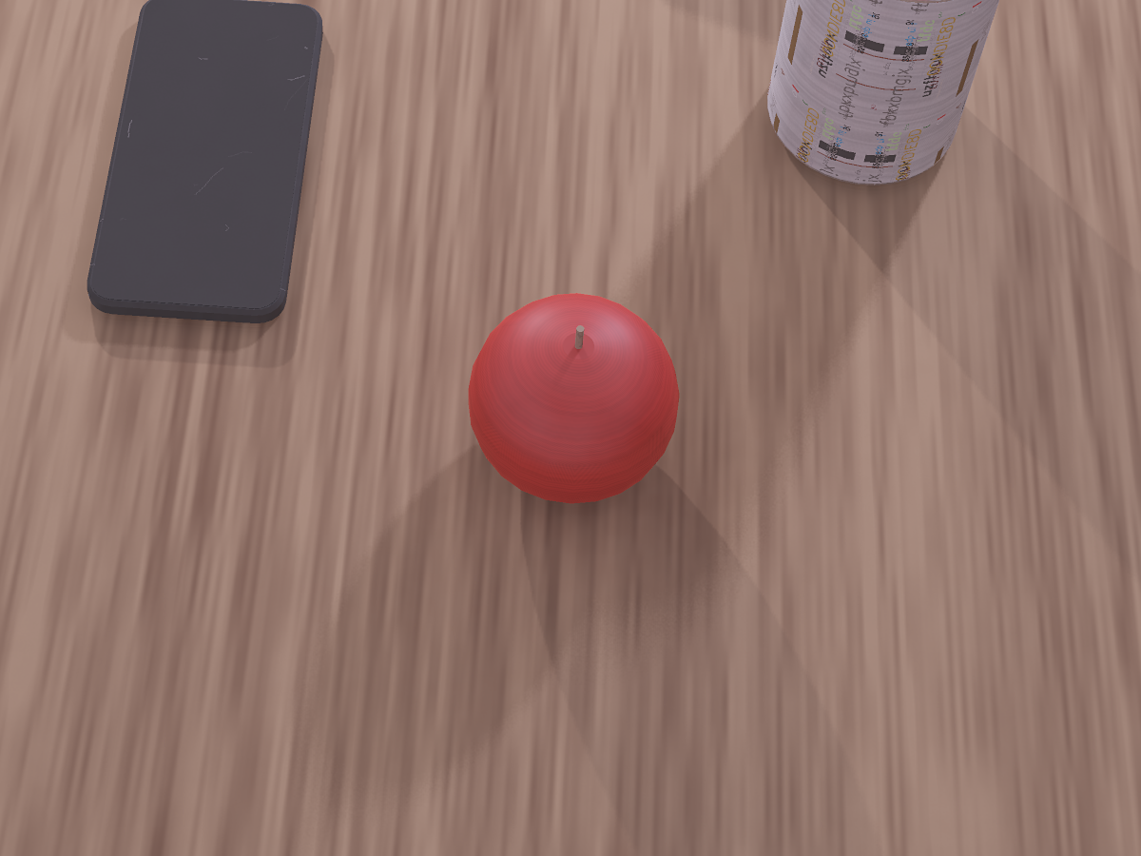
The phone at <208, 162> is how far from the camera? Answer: 78.2 centimetres
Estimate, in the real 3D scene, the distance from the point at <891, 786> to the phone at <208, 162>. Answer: 33.6 centimetres
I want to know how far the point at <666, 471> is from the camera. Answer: 73.3 centimetres
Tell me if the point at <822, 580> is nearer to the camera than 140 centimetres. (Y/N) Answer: Y
